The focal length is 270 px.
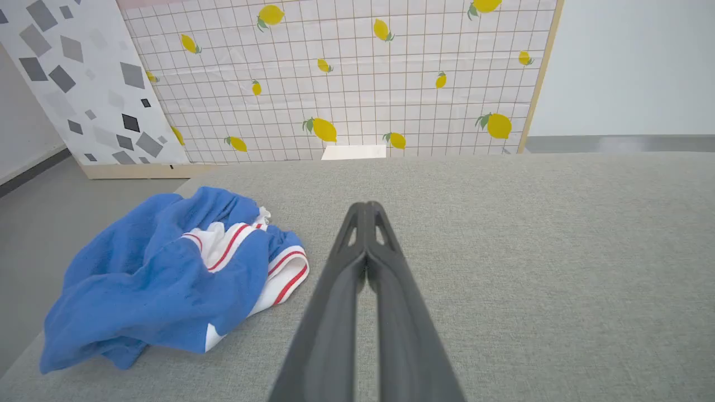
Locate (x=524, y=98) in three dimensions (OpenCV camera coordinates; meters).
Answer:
(0.519, -0.285, 0.834)

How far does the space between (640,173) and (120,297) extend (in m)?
0.599

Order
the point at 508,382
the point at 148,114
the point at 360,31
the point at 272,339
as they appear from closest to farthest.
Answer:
the point at 508,382 < the point at 272,339 < the point at 360,31 < the point at 148,114

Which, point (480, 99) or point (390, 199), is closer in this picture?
point (390, 199)

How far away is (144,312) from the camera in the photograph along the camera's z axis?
6.64 inches

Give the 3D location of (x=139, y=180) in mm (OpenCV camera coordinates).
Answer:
(-950, -42, 1166)

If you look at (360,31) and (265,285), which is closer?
(265,285)

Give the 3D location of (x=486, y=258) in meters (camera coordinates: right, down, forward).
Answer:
(0.126, 0.066, 0.262)

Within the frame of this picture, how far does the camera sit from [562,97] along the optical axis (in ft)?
3.288

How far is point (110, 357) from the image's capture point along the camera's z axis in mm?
206

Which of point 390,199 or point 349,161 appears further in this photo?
point 349,161

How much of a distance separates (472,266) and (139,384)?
0.969 ft

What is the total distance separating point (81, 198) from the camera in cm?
110.3

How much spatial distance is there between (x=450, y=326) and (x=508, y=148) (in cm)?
87.7

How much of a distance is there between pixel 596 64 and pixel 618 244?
39.95 inches

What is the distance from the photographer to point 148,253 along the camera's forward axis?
21.3 cm

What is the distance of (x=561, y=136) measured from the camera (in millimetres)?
1088

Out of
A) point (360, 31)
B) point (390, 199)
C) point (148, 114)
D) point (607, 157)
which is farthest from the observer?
point (148, 114)

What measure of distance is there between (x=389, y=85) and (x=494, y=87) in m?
0.319

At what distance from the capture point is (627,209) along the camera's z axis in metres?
0.304

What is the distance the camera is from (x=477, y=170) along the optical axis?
398 millimetres

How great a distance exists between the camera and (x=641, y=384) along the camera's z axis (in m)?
0.171

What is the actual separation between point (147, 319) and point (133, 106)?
1098mm
